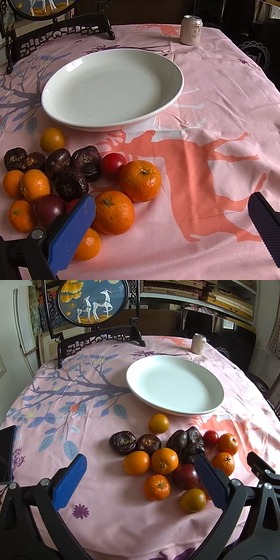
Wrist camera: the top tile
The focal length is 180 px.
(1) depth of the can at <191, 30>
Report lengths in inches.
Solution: 17.9 in
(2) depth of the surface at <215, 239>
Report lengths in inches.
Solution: 6.2 in
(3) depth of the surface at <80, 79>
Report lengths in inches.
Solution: 14.1 in
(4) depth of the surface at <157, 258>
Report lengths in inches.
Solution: 6.0 in
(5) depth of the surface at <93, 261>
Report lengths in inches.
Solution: 6.0 in
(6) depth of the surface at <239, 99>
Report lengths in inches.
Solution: 11.9 in
